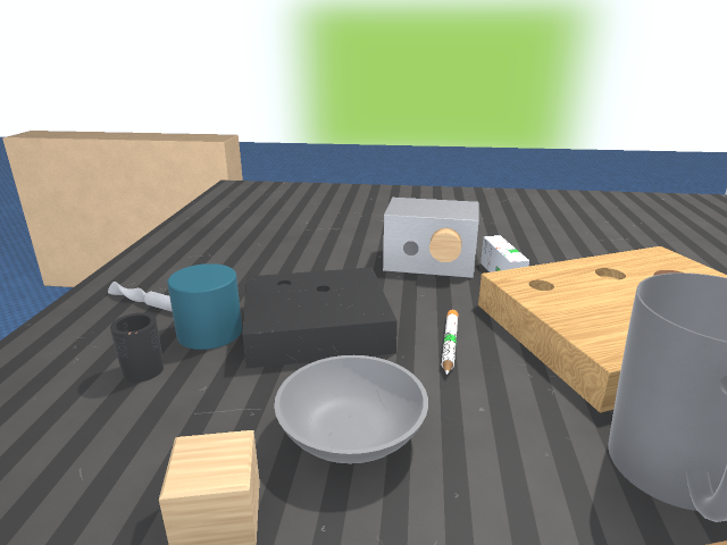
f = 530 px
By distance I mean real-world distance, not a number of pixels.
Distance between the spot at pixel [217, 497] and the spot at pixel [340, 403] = 0.120 m
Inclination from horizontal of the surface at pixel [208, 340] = 90°
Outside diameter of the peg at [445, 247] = 0.031 m
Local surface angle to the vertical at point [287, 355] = 0°
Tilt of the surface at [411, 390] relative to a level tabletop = 64°
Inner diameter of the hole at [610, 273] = 0.025 m
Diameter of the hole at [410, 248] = 0.016 m
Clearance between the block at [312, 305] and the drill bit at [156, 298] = 0.054 m
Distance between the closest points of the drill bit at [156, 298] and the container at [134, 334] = 0.067 m
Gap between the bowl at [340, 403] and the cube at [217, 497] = 0.019 m
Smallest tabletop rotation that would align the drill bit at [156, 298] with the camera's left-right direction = 26°
